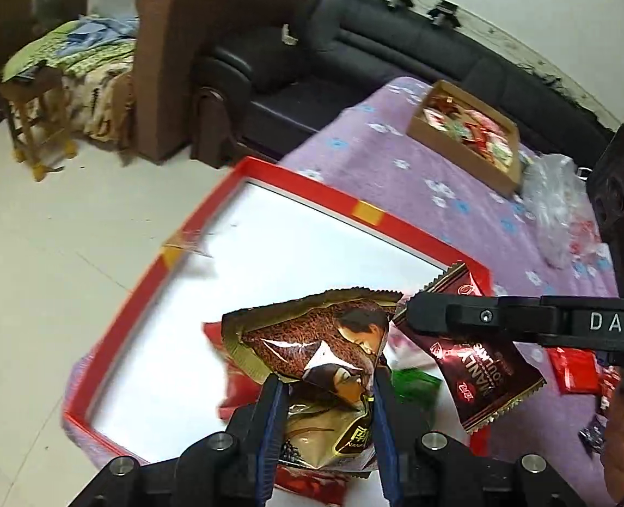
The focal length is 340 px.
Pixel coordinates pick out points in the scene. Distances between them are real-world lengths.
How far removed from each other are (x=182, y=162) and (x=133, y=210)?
1.177 feet

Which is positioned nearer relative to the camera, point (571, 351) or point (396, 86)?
point (571, 351)

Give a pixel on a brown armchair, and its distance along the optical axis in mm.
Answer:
(190, 42), 1036 mm

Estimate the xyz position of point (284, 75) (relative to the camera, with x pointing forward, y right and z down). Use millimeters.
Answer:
(1254, -119, -742)

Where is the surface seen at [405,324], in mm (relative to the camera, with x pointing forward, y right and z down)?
(153, 45, 34)

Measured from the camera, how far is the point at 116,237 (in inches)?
44.73

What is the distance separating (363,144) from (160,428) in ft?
1.279

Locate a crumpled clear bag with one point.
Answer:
(557,205)

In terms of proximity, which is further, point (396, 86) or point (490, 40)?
point (490, 40)

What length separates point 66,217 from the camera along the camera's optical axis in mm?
1124

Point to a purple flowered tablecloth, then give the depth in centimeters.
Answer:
(397,178), 40.2 centimeters

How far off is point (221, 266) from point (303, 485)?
16.5 cm

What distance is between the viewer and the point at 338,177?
0.361 m

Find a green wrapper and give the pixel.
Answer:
(416, 385)

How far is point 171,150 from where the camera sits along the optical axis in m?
1.413

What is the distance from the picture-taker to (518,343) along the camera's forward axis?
296mm

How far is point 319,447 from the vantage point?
3.69 inches

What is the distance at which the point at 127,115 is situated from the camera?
1.194 metres

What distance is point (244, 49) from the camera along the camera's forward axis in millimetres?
1158

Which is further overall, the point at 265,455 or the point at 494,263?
the point at 494,263

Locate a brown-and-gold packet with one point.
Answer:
(320, 362)

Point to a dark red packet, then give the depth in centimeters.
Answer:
(479,368), 13.5 centimeters

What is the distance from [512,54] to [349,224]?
171.7 cm
